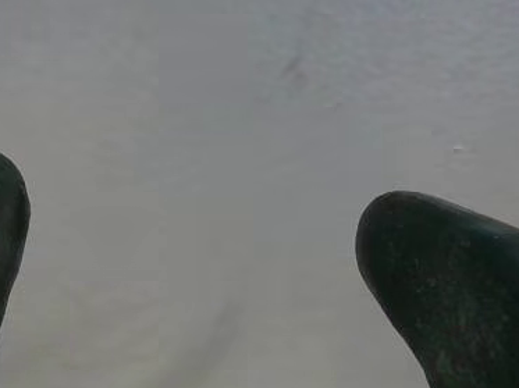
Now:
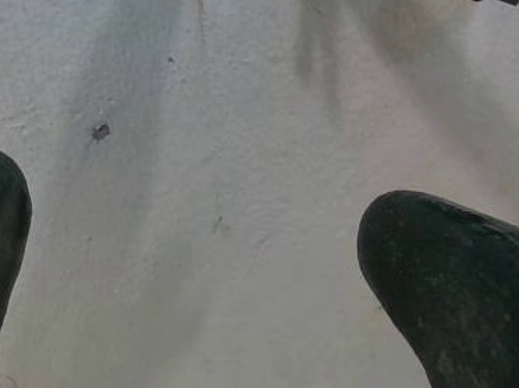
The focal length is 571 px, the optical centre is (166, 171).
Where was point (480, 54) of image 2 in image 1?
out of view
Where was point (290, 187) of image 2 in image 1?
[382, 45]
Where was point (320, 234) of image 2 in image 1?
[393, 123]
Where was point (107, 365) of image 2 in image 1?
[91, 213]
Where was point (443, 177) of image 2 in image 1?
out of view
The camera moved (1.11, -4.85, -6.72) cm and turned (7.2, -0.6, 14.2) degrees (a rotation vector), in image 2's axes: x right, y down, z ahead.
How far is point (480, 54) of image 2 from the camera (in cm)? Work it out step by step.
Same point in image 1: out of view, so can't triangulate
Depth ≈ 29.7 cm
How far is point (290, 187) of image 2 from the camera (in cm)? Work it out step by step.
Same point in image 1: (382, 45)
Lens distortion: small
With the camera's turn undone = (382, 45) rotated by (-7.2, 0.6, -14.2) degrees = (355, 69)
Parallax in y = 69 - 187 = -118 px
Pixels from centre = 69 - 171 = -102 px
Depth = (focal length * move down - pixels from centre * move ahead) / parallax = (571 * (-4.85) - (-102) * (-6.72)) / (-118) = (-2769.35 - 685.44) / (-118) = -3454.79 / (-118) = 29.3 cm
